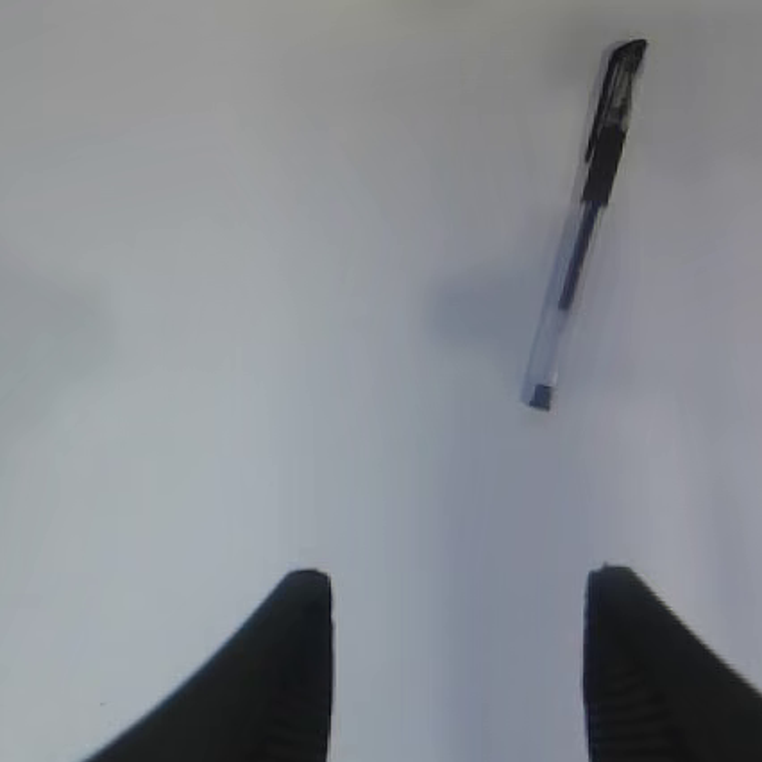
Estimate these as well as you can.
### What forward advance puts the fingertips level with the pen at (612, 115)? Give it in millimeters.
around 257 mm

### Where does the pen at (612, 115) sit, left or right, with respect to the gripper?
right

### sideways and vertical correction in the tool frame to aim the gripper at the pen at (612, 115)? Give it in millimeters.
right: 61 mm; up: 53 mm

